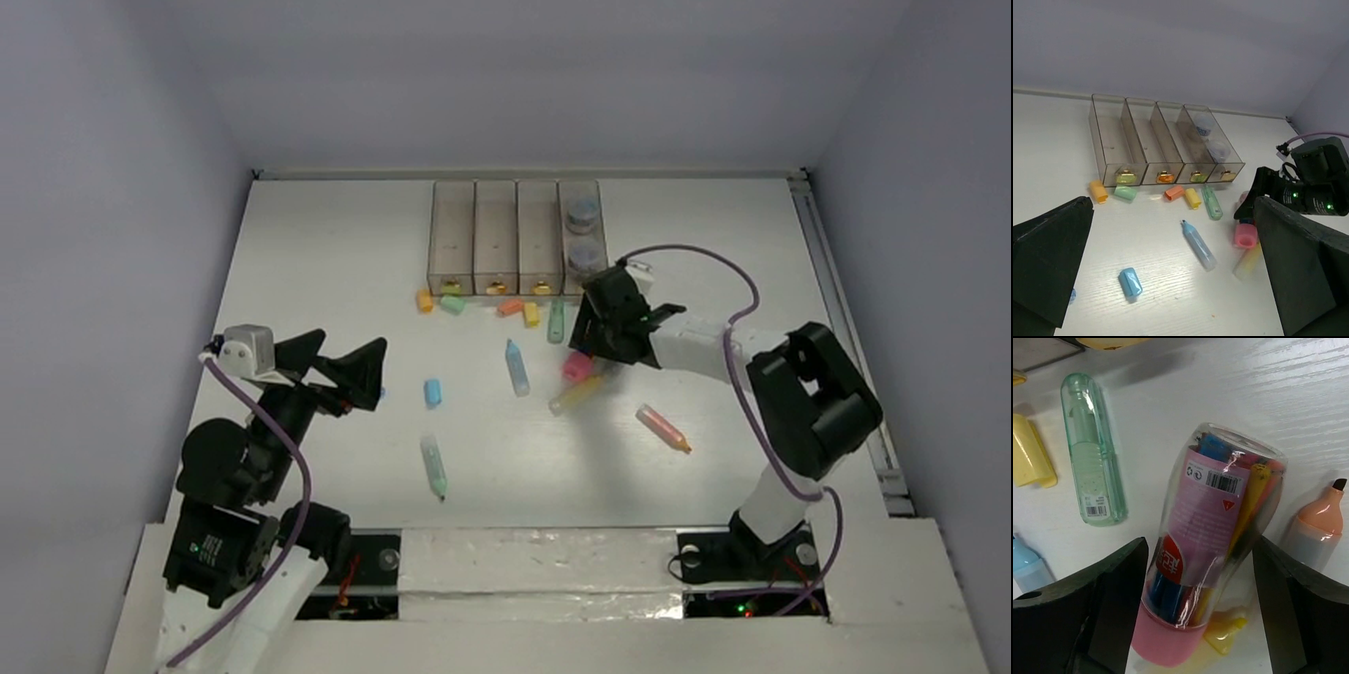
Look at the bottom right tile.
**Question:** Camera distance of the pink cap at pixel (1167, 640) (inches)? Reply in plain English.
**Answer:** The pink cap at pixel (1167, 640) appears at a camera distance of 5.3 inches.

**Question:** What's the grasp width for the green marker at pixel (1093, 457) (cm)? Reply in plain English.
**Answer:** For the green marker at pixel (1093, 457), the width is 2.7 centimetres.

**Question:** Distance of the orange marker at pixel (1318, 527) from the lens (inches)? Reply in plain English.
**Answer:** The orange marker at pixel (1318, 527) appears at a camera distance of 5.4 inches.

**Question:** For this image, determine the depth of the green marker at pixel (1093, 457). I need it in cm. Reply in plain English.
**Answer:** Seen from the camera, the green marker at pixel (1093, 457) lies at a depth of 15.9 centimetres.

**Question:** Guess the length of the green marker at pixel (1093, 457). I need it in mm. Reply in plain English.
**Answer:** The estimated length of the green marker at pixel (1093, 457) is 88 millimetres.

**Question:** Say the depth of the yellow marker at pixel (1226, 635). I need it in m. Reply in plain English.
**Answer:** The range from the camera to the yellow marker at pixel (1226, 635) is 0.171 metres.

